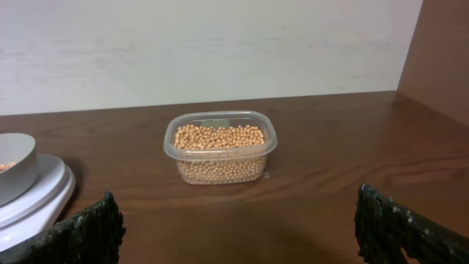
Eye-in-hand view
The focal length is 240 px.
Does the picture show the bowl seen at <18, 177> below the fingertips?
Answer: no
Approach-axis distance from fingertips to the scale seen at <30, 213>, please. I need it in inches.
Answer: 5.5 inches
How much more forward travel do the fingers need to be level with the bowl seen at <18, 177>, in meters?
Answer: 0.156 meters
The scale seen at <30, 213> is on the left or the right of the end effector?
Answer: left
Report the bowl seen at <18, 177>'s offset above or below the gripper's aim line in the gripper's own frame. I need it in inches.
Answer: down by 3.7 inches
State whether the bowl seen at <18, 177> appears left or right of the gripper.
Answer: left
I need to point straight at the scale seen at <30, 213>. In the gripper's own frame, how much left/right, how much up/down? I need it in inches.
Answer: left by 9.5 inches; down by 5.3 inches
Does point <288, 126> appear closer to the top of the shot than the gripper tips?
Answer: yes
